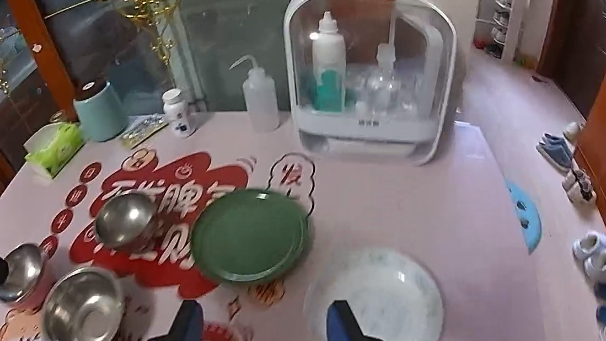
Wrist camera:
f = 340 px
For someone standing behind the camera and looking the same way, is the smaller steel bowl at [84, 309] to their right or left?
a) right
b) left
b) left
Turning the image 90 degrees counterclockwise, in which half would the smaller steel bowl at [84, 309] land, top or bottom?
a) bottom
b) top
a) bottom
